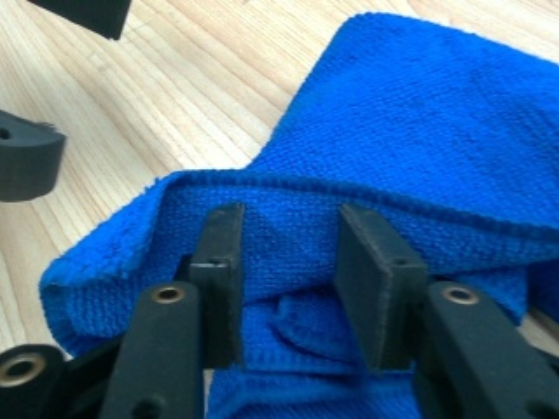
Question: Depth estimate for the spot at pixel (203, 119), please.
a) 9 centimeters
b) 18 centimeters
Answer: b) 18 centimeters

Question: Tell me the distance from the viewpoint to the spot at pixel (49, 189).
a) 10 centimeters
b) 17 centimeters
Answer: a) 10 centimeters

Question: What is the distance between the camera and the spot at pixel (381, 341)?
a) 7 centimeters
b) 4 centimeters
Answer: a) 7 centimeters

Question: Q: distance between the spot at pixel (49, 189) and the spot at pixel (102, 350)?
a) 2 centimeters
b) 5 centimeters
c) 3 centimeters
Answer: b) 5 centimeters

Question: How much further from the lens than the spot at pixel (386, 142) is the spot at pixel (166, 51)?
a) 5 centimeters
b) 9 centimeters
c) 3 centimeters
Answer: b) 9 centimeters

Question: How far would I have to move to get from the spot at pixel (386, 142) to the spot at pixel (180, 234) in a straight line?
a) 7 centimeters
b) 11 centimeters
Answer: a) 7 centimeters

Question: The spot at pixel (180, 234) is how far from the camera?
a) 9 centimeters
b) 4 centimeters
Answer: a) 9 centimeters

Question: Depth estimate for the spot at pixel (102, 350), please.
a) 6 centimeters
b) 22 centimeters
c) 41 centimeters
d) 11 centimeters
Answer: a) 6 centimeters

